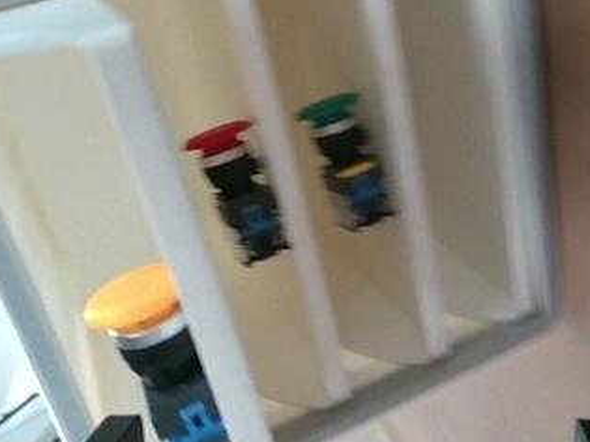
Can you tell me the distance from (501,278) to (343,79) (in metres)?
0.166

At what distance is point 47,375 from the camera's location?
0.361 meters

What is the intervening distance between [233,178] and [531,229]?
18.0cm

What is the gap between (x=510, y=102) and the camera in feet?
1.285

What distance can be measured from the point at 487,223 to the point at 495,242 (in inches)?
0.52

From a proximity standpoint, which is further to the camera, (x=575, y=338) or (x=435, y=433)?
(x=435, y=433)

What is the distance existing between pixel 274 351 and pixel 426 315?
0.301 ft

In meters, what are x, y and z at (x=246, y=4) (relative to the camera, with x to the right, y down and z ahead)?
(-0.021, -0.097, 0.328)

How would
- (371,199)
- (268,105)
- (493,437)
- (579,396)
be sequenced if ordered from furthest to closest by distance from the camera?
(493,437), (579,396), (371,199), (268,105)

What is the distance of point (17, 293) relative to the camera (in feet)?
1.114

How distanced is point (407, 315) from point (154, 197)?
0.752 feet

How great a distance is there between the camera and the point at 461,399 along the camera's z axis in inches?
26.80

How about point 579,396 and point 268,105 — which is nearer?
point 268,105

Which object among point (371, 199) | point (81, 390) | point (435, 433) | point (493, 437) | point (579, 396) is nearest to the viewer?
point (81, 390)

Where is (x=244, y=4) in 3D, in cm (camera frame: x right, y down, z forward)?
(-2.2, -9.7, 32.8)

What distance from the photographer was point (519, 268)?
443 mm

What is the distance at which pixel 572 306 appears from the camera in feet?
1.442

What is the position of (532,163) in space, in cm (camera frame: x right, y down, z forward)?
(13.8, -3.3, 40.6)

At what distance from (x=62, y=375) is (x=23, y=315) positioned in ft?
0.123

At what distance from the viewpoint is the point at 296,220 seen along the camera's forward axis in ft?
1.233

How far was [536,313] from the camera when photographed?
0.456 m

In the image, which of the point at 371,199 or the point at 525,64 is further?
the point at 371,199

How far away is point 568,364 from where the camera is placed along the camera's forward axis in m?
0.465
